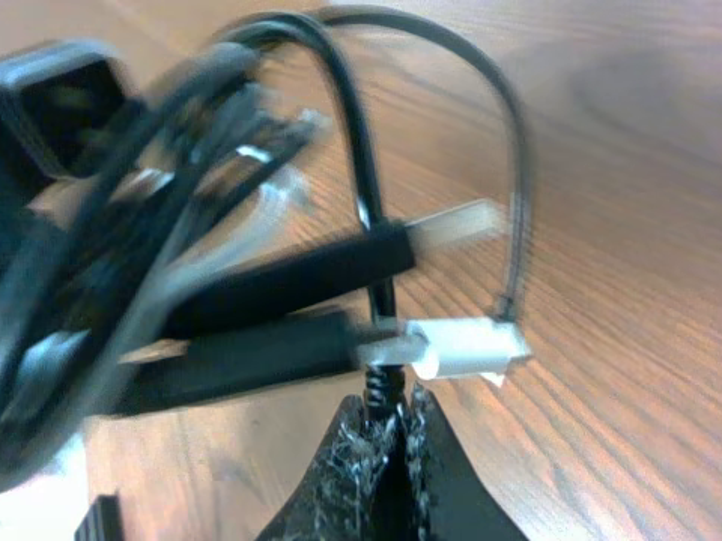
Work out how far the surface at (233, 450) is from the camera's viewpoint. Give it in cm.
48
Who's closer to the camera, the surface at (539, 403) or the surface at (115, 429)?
surface at (539, 403)
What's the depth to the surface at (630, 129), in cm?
32
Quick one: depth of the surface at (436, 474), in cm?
7
